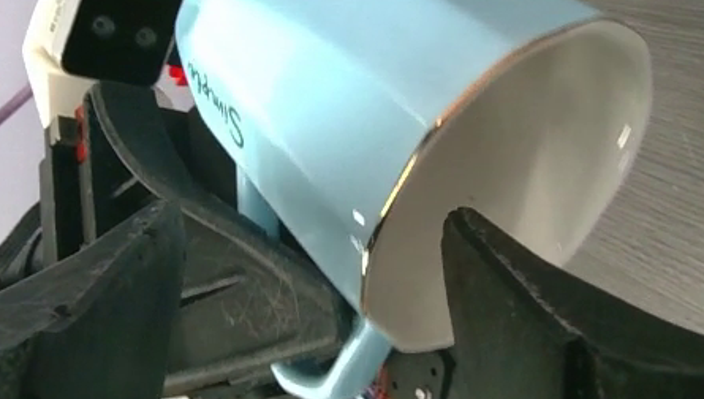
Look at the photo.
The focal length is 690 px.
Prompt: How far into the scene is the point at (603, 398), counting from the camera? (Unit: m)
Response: 0.067 m

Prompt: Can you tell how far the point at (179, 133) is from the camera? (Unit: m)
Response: 0.240 m

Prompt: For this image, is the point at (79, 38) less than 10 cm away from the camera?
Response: no

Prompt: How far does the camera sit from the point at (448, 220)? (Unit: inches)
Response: 5.4 in

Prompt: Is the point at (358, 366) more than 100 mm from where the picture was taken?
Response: yes

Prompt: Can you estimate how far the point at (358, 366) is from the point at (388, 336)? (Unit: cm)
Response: 2.3 cm

